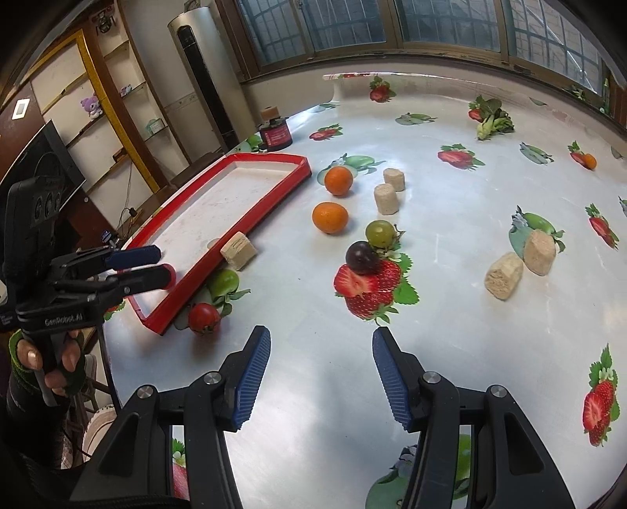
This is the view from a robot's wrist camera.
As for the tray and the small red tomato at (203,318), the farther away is the tray.
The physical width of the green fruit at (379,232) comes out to 2.8 centimeters.
